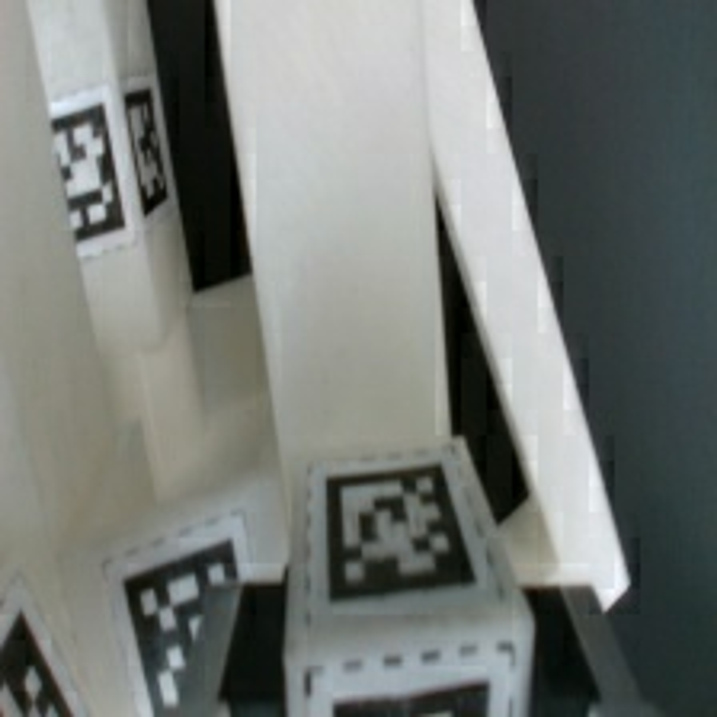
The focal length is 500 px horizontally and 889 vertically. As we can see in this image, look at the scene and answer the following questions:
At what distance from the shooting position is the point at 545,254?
0.617ft

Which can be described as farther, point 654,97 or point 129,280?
point 654,97

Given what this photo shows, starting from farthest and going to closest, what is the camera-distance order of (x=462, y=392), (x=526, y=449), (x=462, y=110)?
(x=462, y=392) > (x=526, y=449) > (x=462, y=110)

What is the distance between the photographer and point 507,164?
0.484ft

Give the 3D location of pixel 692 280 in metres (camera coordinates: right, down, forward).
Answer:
(0.125, -0.016, 0.193)

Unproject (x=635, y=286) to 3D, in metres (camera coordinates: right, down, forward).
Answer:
(0.103, -0.014, 0.192)

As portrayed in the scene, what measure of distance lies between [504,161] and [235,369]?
9.1cm

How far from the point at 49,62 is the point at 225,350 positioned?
0.066 metres

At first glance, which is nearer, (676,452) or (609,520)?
(609,520)

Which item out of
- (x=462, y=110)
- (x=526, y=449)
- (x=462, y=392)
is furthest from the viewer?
(x=462, y=392)

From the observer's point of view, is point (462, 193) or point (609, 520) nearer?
point (462, 193)

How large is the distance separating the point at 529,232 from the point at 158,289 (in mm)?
112

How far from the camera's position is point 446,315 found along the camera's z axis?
190mm

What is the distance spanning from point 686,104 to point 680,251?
1.20 inches

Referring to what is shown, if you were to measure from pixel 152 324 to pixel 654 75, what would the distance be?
0.575ft

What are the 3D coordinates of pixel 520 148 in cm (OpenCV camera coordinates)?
(5.6, -4.1, 18.0)

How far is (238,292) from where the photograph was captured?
16.7 centimetres

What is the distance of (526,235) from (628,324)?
0.069 m

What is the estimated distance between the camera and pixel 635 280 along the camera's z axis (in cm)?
19.2

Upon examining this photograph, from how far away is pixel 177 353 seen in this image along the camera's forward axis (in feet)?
0.520

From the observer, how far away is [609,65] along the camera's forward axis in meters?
0.177

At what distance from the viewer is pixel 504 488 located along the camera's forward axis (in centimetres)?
20.3

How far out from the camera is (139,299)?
152mm
